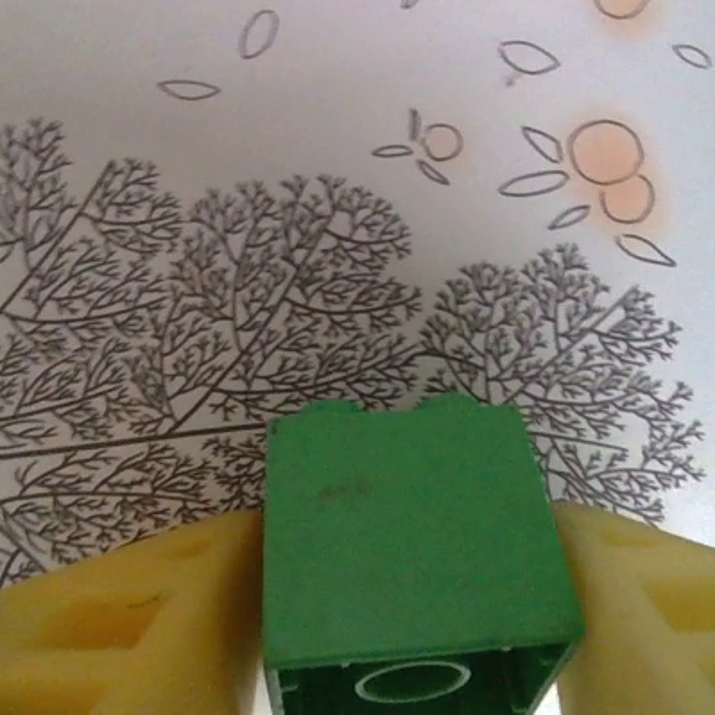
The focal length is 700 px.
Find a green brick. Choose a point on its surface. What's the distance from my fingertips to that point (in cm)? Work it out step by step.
Where the fingertips would meet: pixel (404, 541), depth ≈ 9.4 cm
Green brick: pixel (413, 527), depth ≈ 7.6 cm
Forward = object depth - fingertip depth = 7.6 - 9.4 = -1.8 cm
Right of the fingertips ≈ 0.1 cm
Down from the fingertips ≈ -0.8 cm
Distance = sqrt(forward^2 + right^2 + down^2) = sqrt((-1.8)^2 + 0.1^2 + (-0.8)^2) = 2.0 cm
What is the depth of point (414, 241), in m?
0.10
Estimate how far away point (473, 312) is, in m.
0.10
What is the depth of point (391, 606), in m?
0.07
